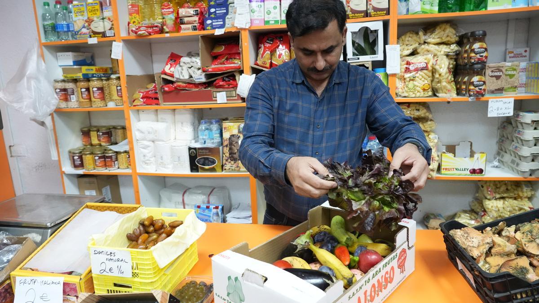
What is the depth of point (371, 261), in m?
1.01
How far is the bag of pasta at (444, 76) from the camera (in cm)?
237.3
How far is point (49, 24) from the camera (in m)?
2.82
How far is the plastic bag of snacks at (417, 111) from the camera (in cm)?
252.3
